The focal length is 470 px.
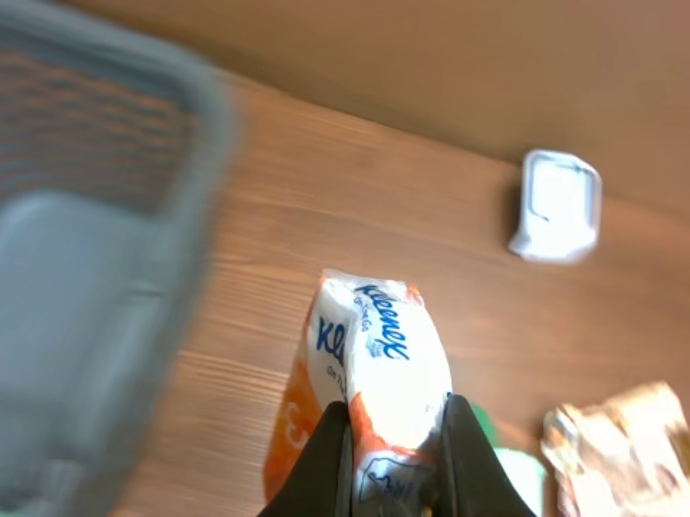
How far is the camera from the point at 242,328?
0.550m

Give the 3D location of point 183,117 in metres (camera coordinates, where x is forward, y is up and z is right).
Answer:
(0.359, 0.106, -0.120)

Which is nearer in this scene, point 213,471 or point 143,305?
point 143,305

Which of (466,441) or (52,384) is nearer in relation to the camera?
(466,441)

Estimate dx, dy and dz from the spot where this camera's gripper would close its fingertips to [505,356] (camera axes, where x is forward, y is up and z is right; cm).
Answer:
(48.2, -9.1, 19.6)

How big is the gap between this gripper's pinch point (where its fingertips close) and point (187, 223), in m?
0.235

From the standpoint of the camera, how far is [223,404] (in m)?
0.519

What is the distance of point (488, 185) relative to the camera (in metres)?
0.667

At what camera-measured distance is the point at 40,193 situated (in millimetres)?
546

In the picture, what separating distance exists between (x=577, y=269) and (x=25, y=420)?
2.196 ft

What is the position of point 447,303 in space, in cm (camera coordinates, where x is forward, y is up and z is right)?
(59.3, -5.8, 13.3)

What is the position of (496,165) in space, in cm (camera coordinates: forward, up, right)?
(68.2, 13.9, 22.7)

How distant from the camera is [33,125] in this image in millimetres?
457

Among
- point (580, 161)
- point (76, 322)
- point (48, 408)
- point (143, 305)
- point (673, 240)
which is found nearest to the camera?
point (143, 305)

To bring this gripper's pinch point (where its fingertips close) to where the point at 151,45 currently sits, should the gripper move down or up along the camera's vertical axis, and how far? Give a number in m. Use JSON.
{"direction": "up", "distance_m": 0.182}

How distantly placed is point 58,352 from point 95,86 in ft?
0.885

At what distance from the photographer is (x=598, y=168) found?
65.5cm

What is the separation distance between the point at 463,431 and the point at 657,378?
67.1 cm

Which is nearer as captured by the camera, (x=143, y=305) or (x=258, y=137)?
(x=143, y=305)

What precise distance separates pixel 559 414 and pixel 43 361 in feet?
1.853

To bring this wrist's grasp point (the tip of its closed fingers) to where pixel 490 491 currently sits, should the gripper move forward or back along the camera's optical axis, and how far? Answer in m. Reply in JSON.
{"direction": "back", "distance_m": 0.037}

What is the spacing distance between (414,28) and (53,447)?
0.575 meters

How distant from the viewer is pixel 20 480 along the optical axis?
1.469ft

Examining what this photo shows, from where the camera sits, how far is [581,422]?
1.766 ft

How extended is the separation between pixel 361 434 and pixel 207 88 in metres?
0.310

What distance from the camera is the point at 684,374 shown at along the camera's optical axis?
59.9 cm

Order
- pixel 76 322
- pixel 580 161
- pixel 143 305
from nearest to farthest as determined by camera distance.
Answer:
pixel 143 305 → pixel 76 322 → pixel 580 161
